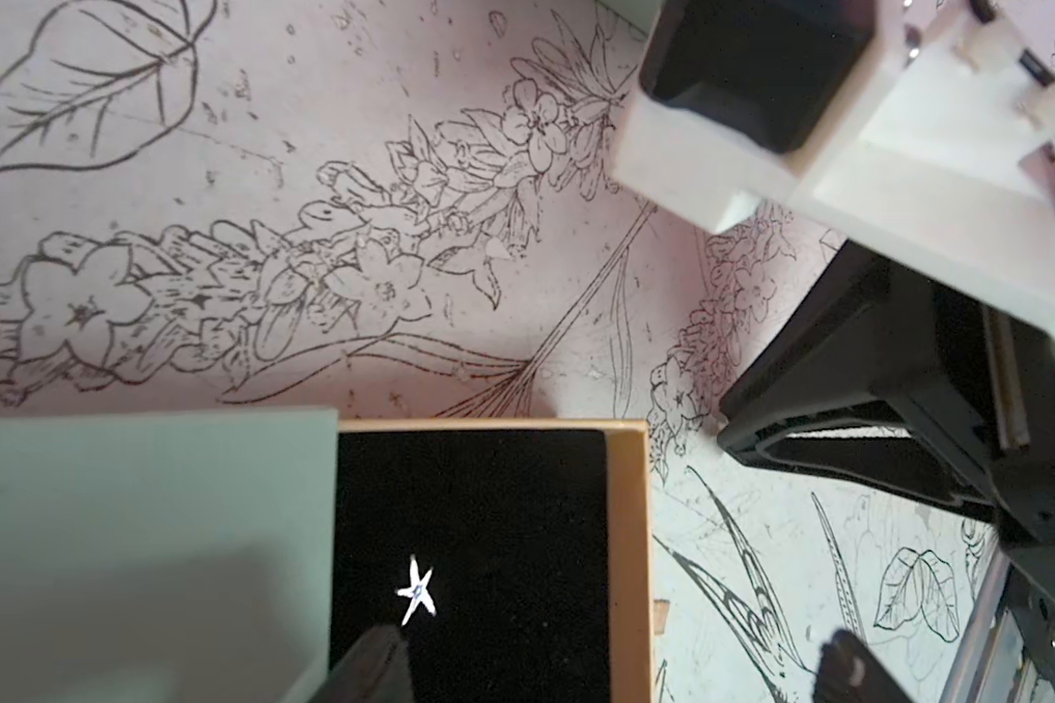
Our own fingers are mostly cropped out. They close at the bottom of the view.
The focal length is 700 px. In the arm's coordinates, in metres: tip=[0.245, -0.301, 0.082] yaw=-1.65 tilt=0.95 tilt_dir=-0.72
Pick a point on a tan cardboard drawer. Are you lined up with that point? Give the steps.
Tan cardboard drawer: pixel (631, 634)
Where the gripper would land if lowered vertically: (444, 610)
Error right in the image ≈ 0.042 m
Error up in the image ≈ -0.009 m
Image right, in the arm's axes = (cos(yaw), sin(yaw)) = (cos(-1.65), sin(-1.65)) = (-0.079, -0.997)
Image up, in the arm's axes = (-sin(yaw), cos(yaw)) = (0.997, -0.079)
Move = error right × image right + error up × image up = 0.042 × (-0.079, -0.997) + (-0.009) × (0.997, -0.079) = (-0.012, -0.041) m
Goal = tip + move = (0.245, -0.301) + (-0.012, -0.041) = (0.233, -0.342) m
Length of the move = √((-0.012)² + (-0.041)²) = 0.043 m
Lined up (within 0.02 m)? 0.043 ≥ 0.02, so no
